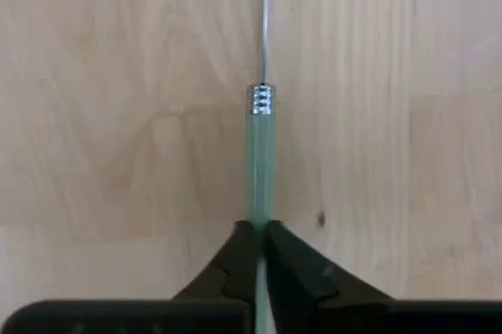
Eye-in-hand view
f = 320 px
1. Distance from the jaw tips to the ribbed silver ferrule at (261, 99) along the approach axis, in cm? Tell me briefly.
2.0 cm in the pointing direction.
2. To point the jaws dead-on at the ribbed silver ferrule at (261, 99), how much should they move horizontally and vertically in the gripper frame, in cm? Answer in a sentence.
The alignment correction needed for the ribbed silver ferrule at (261, 99) in the tool frame is 0.1 cm to the right and 4.2 cm up.
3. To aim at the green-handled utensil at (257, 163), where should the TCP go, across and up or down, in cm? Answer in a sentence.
Move 0.0 cm to the left and 2.0 cm up to align with the green-handled utensil at (257, 163).
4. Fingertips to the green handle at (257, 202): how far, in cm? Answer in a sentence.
The fingertips are 1.4 cm from the green handle at (257, 202).
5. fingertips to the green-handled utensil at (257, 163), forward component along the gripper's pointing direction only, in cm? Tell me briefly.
1.6 cm.
